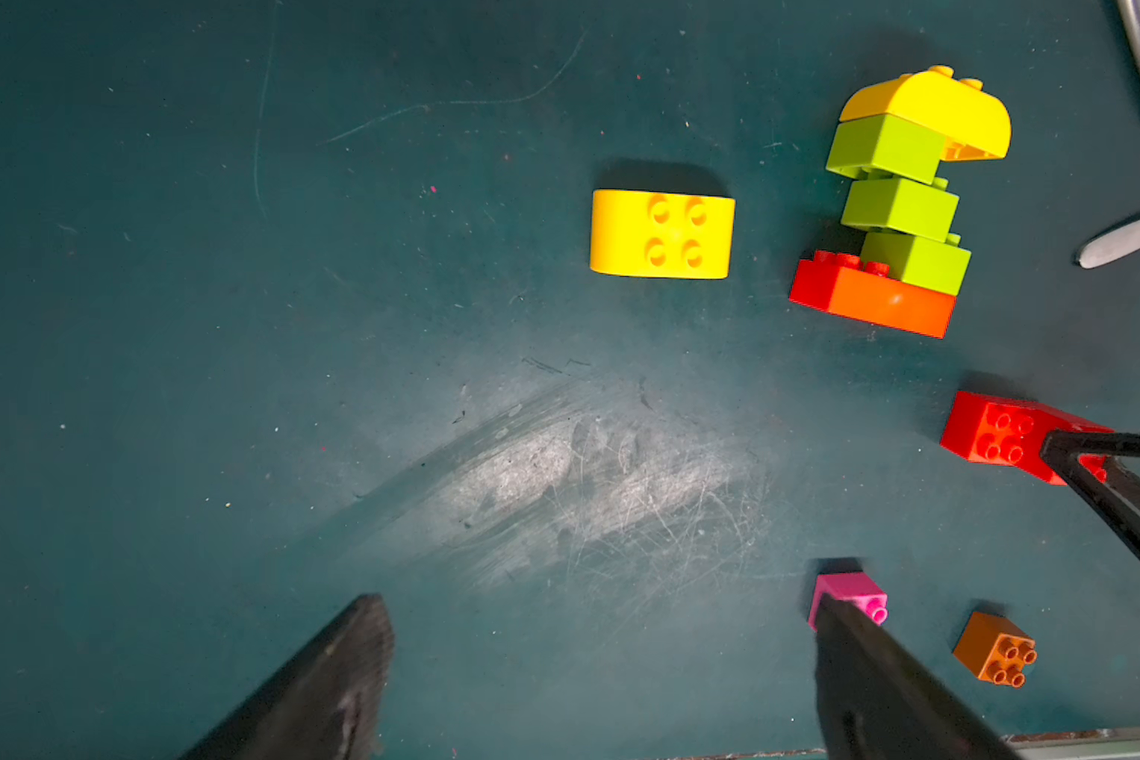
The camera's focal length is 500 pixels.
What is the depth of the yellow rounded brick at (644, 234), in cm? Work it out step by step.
Real span ≈ 5.9 cm
Edges: (592, 231), (731, 239)
Span in the image = √((731 − 592)² + (239 − 231)²) = 139 px
Depth = focal length × real span ÷ span in the image = 500 × 5.9 ÷ 139 = 21.2 cm
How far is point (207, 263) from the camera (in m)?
0.191
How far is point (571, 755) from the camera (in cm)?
28.2
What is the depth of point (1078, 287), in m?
0.284
